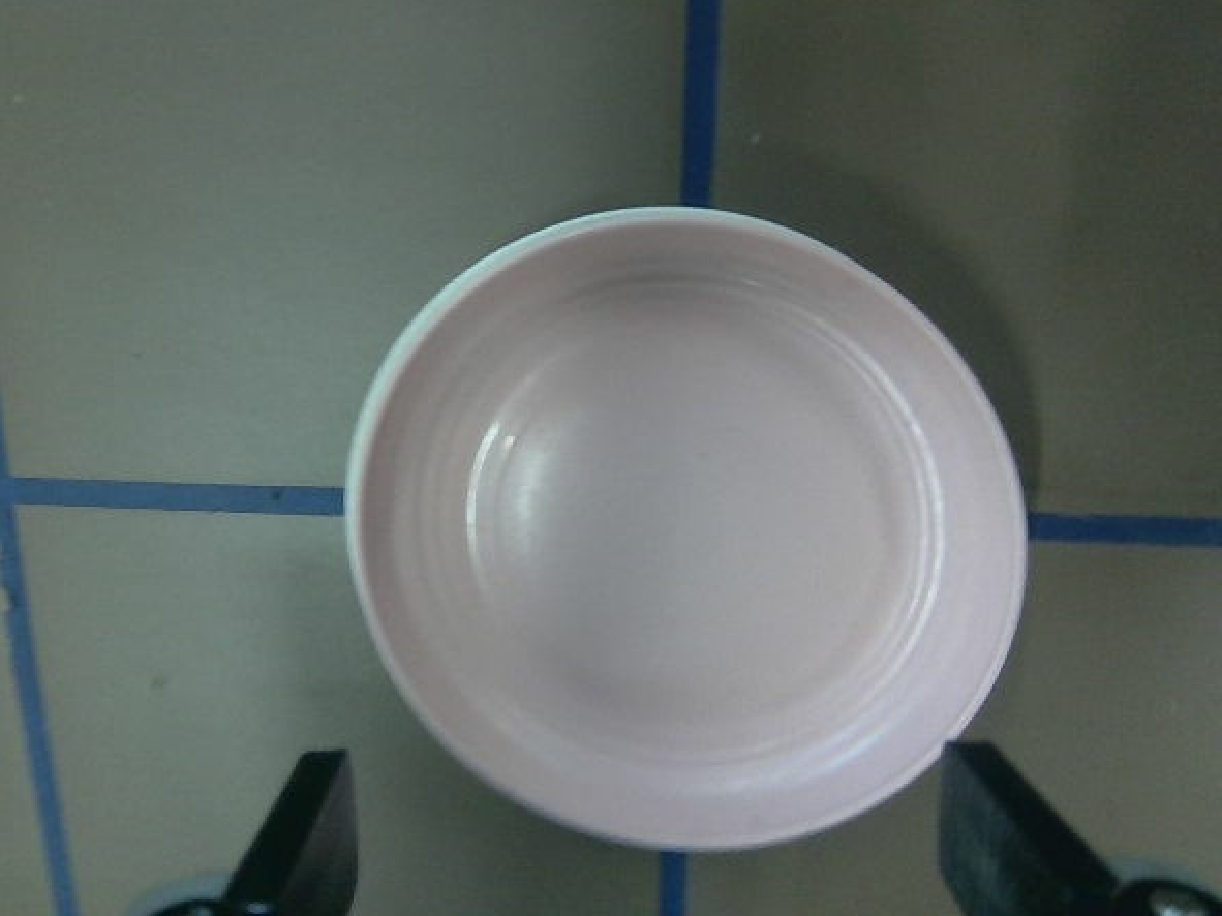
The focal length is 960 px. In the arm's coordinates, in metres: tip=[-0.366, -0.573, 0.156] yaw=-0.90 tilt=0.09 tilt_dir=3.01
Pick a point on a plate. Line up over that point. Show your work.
Plate: pixel (687, 528)
Where the gripper would land: (639, 509)
Offset right in the image ~ 0.016 m
Offset up in the image ~ -0.007 m
Image right, in the arm's axes = (cos(yaw), sin(yaw)) = (cos(-0.90), sin(-0.90)) = (0.622, -0.783)
Image up, in the arm's axes = (-sin(yaw), cos(yaw)) = (0.783, 0.622)
Move = offset right * image right + offset up * image up = 0.016 * (0.622, -0.783) + (-0.007) * (0.783, 0.622) = (0.004, -0.017) m
New position = tip + move = (-0.366, -0.573) + (0.004, -0.017) = (-0.362, -0.590) m
Distance to move = sqrt(0.004**2 + (-0.017)**2) = 0.017 m
Lined up already (within 0.02 m)? 0.017 < 0.02, so yes
